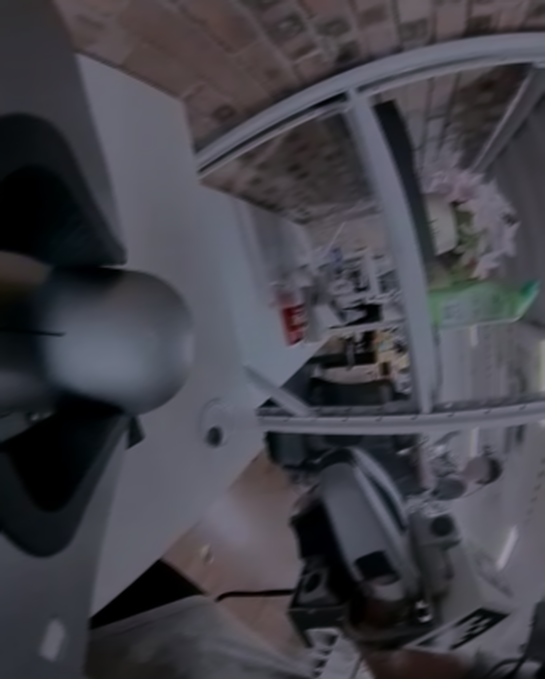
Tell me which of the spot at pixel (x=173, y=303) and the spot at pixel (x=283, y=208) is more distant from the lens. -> spot at pixel (x=283, y=208)
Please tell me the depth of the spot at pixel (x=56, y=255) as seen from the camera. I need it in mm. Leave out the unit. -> 84
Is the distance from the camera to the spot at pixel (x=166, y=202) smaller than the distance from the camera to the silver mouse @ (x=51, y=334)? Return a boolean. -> false
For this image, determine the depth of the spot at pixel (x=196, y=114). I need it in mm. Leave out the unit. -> 360
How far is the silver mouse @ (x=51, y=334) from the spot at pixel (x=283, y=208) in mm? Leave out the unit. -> 1085
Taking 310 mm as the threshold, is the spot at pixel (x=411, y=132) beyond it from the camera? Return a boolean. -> true
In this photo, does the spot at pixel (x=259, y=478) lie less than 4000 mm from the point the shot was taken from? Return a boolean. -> true
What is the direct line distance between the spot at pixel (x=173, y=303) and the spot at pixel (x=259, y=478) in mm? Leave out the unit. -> 1988
